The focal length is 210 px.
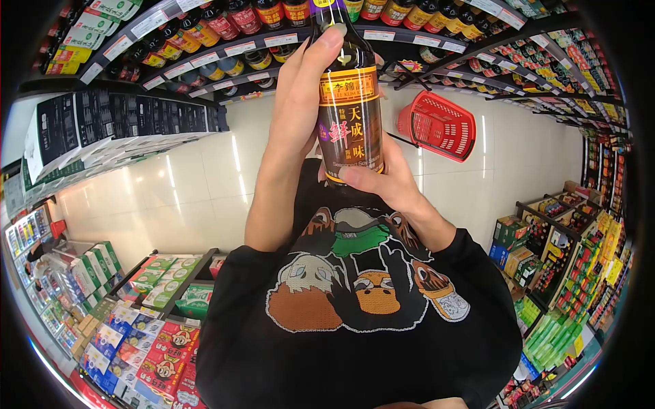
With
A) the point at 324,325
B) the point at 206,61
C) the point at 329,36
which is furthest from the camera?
the point at 206,61

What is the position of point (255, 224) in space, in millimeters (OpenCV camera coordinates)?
(-93, 37, 293)

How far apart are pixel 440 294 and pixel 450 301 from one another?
17 millimetres

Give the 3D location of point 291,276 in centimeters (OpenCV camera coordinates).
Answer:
(-3.6, 9.9, 25.1)

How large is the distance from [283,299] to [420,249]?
0.24 meters

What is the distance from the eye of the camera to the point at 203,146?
1.24 m

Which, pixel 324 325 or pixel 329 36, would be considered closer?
pixel 329 36

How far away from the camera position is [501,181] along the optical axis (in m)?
1.30

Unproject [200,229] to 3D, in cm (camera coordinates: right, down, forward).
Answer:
(-96.9, 25.0, 149.2)

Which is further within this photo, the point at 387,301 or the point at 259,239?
the point at 259,239

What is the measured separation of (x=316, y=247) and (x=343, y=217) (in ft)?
0.27

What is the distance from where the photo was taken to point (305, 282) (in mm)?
244

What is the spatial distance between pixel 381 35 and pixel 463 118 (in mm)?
832

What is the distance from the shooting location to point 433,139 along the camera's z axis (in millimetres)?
1196

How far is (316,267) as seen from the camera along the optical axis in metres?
0.27

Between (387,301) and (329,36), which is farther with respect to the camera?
(387,301)

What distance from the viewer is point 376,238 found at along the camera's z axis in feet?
0.96

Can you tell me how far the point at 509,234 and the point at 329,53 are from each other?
6.675 ft

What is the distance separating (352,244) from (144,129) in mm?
783

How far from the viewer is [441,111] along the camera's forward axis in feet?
3.30

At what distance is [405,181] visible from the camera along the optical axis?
0.748 feet

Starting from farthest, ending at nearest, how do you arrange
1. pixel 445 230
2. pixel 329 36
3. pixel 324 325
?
pixel 445 230, pixel 324 325, pixel 329 36

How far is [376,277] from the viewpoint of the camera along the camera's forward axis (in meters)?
0.23
